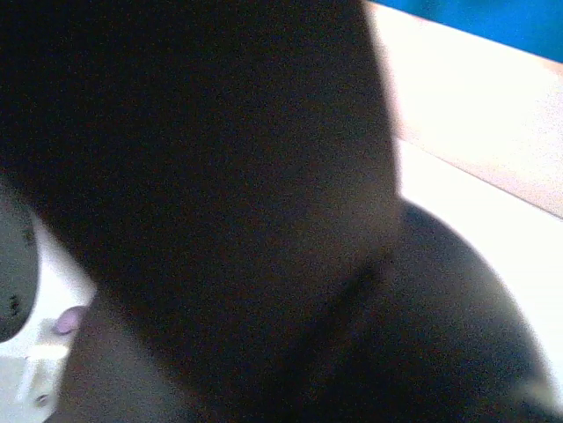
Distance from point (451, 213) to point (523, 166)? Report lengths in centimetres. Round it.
9 centimeters
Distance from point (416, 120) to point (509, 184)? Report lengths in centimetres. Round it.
12 centimeters
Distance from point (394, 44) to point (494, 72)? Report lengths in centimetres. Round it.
10 centimeters
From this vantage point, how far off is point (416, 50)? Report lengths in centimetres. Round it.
35 centimeters
